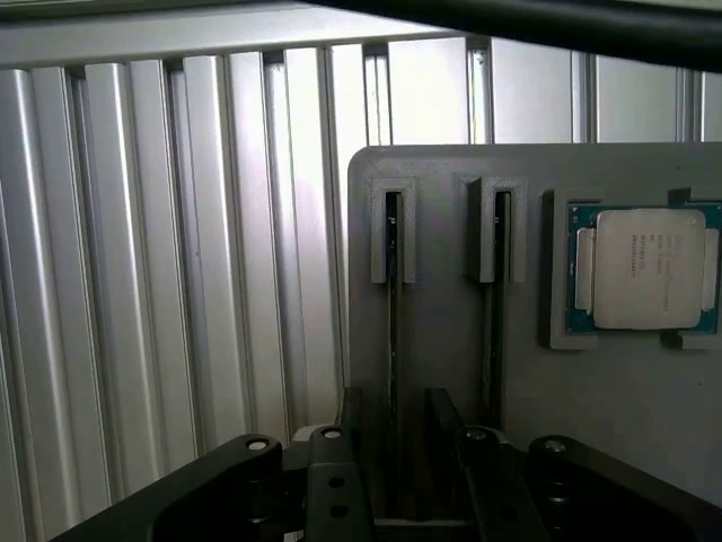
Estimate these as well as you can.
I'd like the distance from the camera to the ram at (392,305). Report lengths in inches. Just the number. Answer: 6.3
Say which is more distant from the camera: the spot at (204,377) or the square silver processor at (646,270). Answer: spot at (204,377)
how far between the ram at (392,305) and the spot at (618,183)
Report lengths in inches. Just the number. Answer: 3.8
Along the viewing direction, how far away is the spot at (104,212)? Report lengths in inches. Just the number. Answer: 7.2
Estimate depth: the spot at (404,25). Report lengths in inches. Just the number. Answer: 6.8
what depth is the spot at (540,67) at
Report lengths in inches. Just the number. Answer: 6.7
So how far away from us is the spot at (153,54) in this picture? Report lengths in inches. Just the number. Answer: 6.9
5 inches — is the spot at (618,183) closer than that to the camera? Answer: Nope.
